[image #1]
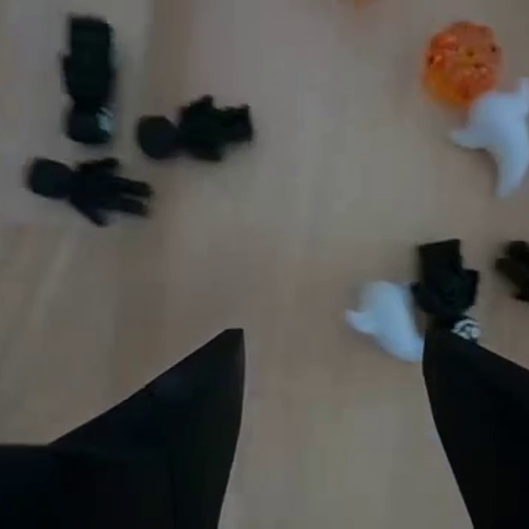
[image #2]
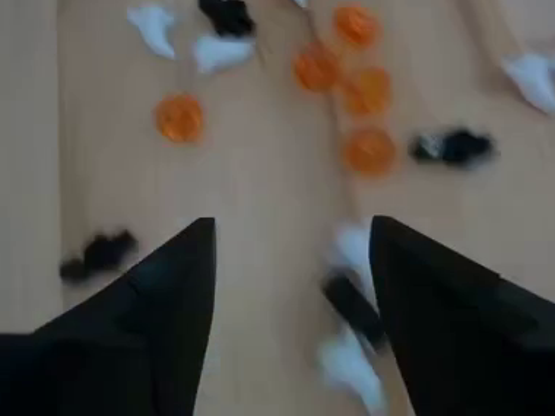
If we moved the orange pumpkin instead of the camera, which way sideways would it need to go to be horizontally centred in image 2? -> Right.
